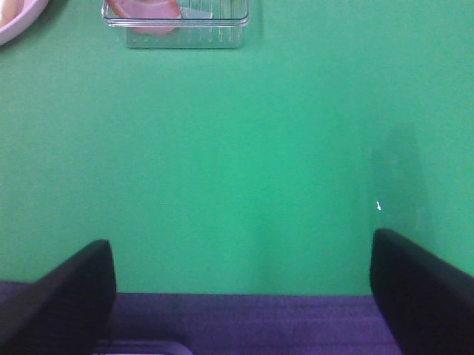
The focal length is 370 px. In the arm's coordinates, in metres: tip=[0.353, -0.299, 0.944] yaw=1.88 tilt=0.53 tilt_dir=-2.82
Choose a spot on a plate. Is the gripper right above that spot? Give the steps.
Plate: at (7, 32)
Where the gripper would land: (232, 239)
Gap right in the picture ≈ -0.217 m
Gap up in the picture ≈ 0.194 m
Picture right, in the arm's axes = (cos(yaw), sin(yaw)) = (cos(1.88), sin(1.88)) = (-0.304, 0.953)
Picture up, in the arm's axes = (-sin(yaw), cos(yaw)) = (-0.953, -0.304)
Move = gap right × picture right + gap up × picture up = -0.217 × (-0.304, 0.953) + 0.194 × (-0.953, -0.304) = (-0.119, -0.266) m
Target = tip + move = (0.353, -0.299) + (-0.119, -0.266) = (0.234, -0.565) m
Length of the move = √((-0.119)² + (-0.266)²) = 0.291 m
Lined up (within 0.02 m)? 0.291 ≥ 0.02, so no
